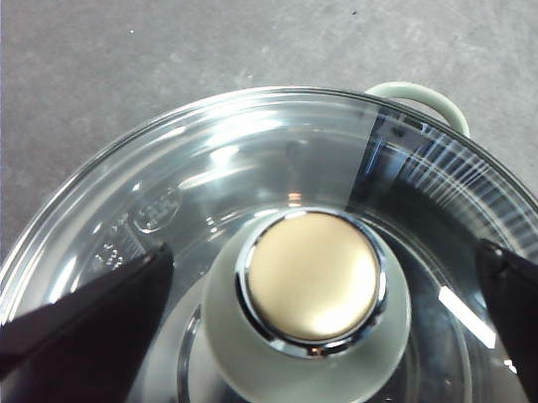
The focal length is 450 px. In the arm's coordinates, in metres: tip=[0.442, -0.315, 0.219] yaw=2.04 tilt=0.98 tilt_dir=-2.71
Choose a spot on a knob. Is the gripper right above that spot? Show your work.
Knob: pixel (313, 276)
Where the gripper would land: (323, 264)
Error right in the picture ≈ -0.003 m
Error up in the picture ≈ -0.004 m
Picture right, in the arm's axes = (cos(yaw), sin(yaw)) = (cos(2.04), sin(2.04)) = (-0.452, 0.892)
Picture up, in the arm's axes = (-sin(yaw), cos(yaw)) = (-0.892, -0.452)
Move = error right * picture right + error up * picture up = -0.003 * (-0.452, 0.892) + (-0.004) * (-0.892, -0.452) = (0.005, -0.001) m
New position = tip + move = (0.442, -0.315) + (0.005, -0.001) = (0.447, -0.316) m
Distance to move = sqrt(0.005^2 + (-0.001)^2) = 0.005 m
Lined up (within 0.02 m)? 0.005 < 0.02, so yes
